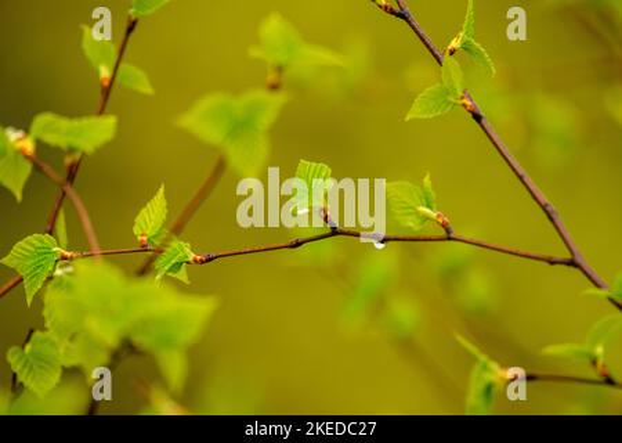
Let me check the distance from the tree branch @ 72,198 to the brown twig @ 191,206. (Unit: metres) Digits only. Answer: 0.033
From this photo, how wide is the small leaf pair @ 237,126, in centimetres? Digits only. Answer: 2.3
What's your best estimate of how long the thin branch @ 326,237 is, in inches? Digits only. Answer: 4.5
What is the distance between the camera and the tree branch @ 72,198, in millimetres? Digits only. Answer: 302
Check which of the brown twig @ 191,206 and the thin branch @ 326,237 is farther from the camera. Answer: brown twig
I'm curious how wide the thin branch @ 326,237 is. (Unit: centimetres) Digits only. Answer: 0.2
